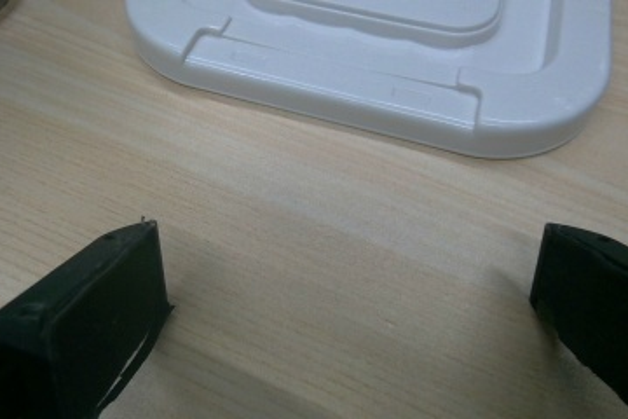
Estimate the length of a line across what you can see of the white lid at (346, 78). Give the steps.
True span ≈ 14.0 cm
Edge pixels: (170, 78), (607, 78)
Span in the image = 607 - 170 = 437 px
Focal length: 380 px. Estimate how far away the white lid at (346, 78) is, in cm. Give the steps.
Depth = focal length × true span / span in the image = 380 × 14.0 / 437 = 12.2 cm
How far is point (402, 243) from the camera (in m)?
0.104
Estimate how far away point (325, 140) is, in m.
0.120
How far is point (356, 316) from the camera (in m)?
0.095
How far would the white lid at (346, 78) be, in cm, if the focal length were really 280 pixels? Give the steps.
Depth = focal length × true span / span in the image = 280 × 14.0 / 437 = 9.0 cm
